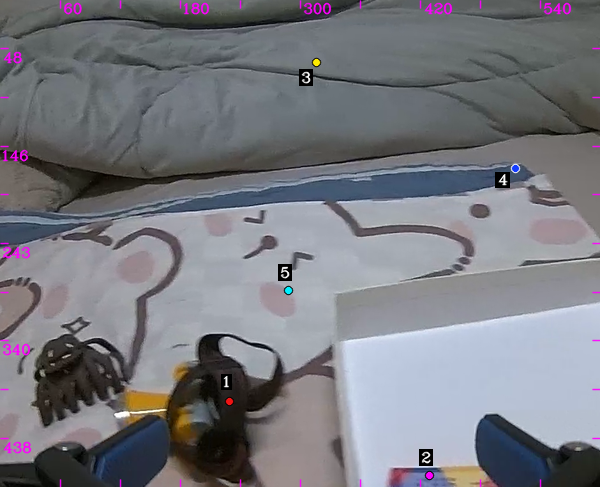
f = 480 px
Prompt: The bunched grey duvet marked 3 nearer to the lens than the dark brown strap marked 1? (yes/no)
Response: no

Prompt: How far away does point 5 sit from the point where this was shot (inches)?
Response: About 17.6 inches from the camera.

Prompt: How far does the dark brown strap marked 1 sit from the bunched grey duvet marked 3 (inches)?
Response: I get 22.4 inches.

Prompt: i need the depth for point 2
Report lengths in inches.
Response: It's roughly 10.1 inches from the lens.

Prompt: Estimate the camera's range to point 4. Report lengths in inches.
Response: 23.9 inches from the camera.

